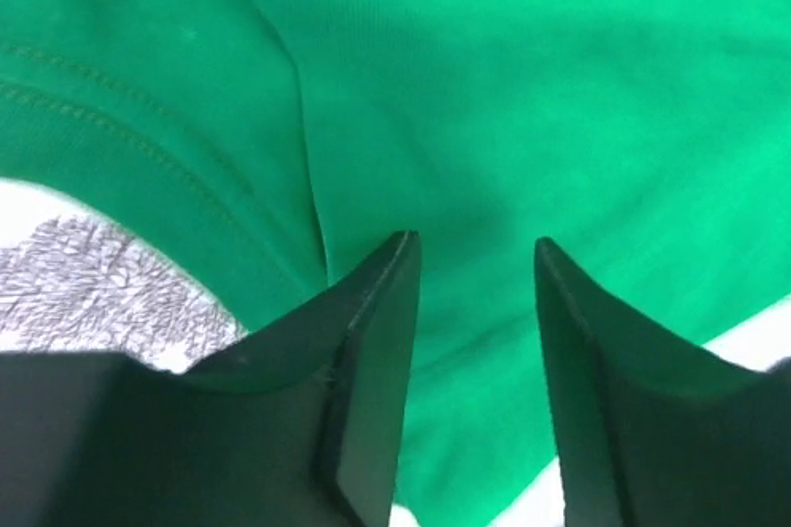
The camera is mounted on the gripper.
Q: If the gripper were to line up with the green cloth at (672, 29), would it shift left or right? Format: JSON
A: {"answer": "right"}
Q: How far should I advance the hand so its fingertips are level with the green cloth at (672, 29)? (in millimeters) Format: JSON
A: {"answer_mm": 47}
